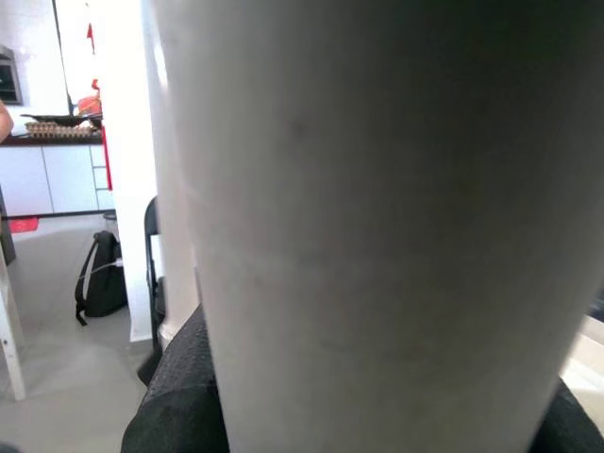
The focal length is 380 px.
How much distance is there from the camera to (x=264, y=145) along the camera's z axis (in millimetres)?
65

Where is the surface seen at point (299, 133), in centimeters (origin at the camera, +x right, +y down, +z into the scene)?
(0.0, -1.4, 6.2)

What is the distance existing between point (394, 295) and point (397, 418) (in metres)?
0.029

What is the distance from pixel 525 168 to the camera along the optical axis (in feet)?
0.200

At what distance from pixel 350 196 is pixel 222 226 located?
2.7cm

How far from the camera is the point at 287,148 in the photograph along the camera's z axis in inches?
2.49

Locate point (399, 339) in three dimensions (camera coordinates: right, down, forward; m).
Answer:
(0.019, 0.022, 0.071)

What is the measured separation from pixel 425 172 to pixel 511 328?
1.47 inches

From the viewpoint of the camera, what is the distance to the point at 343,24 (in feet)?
0.183

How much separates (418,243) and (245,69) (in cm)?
4.1

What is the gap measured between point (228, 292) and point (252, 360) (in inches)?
0.61

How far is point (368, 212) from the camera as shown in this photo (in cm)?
6.3

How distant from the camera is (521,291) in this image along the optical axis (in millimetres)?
70

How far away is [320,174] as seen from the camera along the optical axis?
0.063 metres

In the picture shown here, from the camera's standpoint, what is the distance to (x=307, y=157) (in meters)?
0.063

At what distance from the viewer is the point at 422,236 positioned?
0.209ft

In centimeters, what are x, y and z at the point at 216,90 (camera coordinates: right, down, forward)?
(-1.5, -2.3, 6.6)
